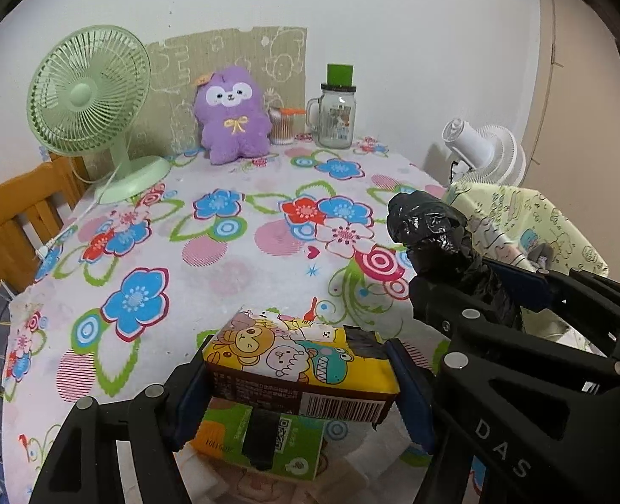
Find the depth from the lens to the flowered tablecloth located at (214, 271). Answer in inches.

10.0 inches

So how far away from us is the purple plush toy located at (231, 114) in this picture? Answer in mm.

425 millimetres

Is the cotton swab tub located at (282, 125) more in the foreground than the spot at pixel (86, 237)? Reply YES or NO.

NO

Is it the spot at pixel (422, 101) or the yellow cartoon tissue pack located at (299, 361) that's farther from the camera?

the spot at pixel (422, 101)

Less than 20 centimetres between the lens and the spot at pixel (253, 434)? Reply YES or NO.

YES

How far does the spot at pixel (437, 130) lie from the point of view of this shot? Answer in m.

0.745 metres

